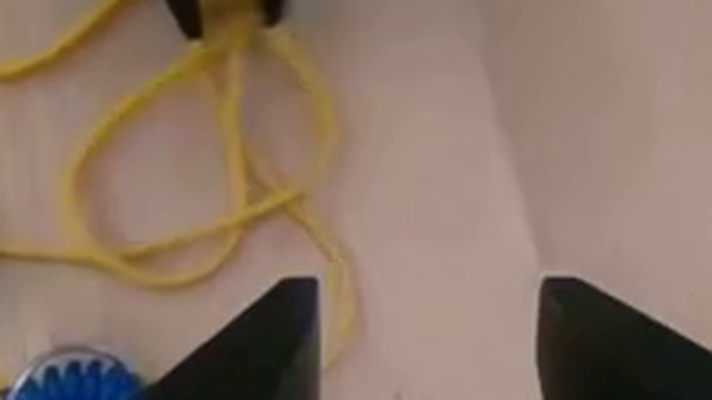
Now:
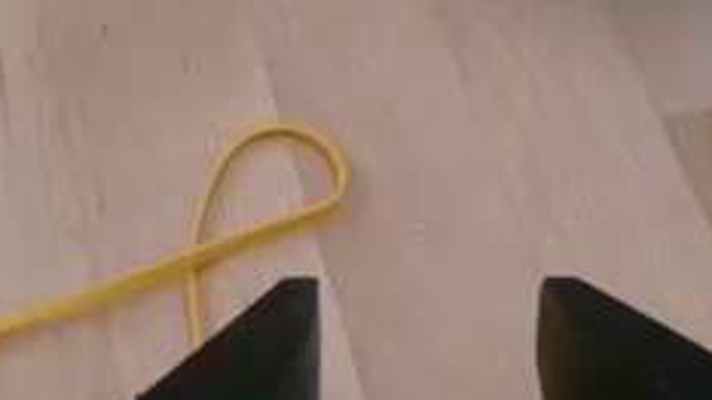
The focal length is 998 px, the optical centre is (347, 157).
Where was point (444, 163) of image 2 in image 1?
[635, 47]
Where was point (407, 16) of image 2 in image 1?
out of view
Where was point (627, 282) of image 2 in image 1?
out of view
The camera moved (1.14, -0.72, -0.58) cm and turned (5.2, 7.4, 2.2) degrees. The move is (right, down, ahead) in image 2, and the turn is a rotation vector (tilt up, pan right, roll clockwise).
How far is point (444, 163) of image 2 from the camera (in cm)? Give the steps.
Same point in image 1: (635, 47)
Lens distortion: small
Corrected for the turn = (635, 47) rotated by (-5.2, -7.4, -2.2) degrees = (496, 132)
Shift in x = 496 - 444 = 52 px
Pixels from centre = 496 - 347 = 149 px
Depth = (focal length * move right - pixels from centre * move ahead) / shift = (998 * 1.14 - 149 * (-0.58)) / 52 = (1137.72 - (-86.42)) / 52 = 1224.14 / 52 = 23.5 cm
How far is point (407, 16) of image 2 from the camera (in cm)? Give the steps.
Same point in image 1: out of view, so can't triangulate
Depth by eye ~ 24.7 cm
